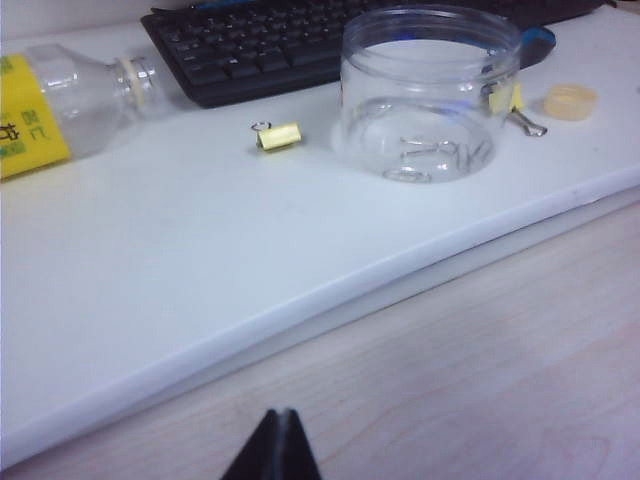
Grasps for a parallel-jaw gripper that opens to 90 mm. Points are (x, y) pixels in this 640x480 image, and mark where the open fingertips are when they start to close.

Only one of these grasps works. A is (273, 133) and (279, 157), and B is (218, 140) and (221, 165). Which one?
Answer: A

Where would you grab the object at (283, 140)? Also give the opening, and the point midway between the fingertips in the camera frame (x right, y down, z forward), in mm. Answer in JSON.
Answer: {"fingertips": [[264, 124], [290, 165]], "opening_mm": 55, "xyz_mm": [-33, -62, 290]}

